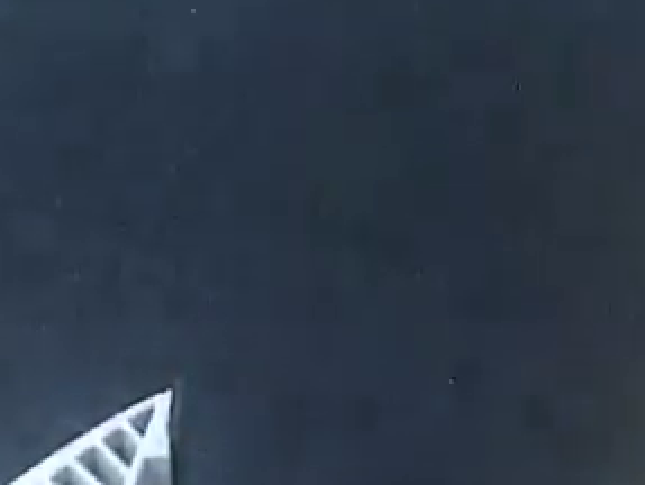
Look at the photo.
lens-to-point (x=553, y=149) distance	24.7 cm.
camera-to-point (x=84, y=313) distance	21.5 cm.
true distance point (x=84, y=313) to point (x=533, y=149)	11.2 cm.
